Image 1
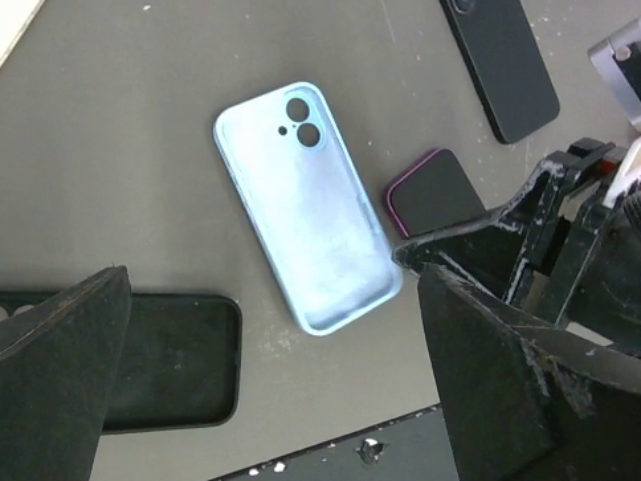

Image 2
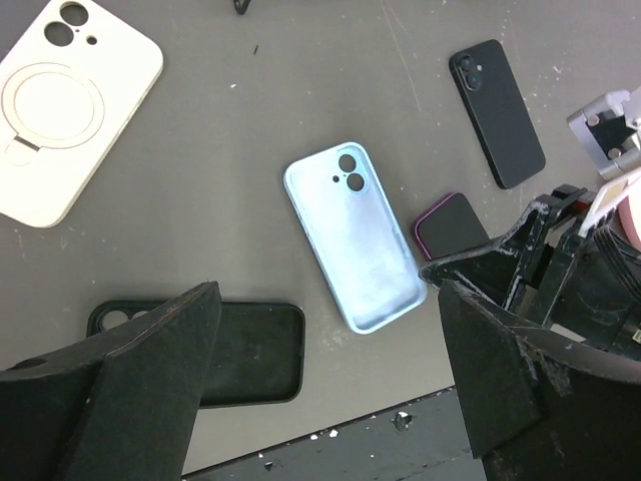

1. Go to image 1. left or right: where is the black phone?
Right
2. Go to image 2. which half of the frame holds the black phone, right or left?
Right
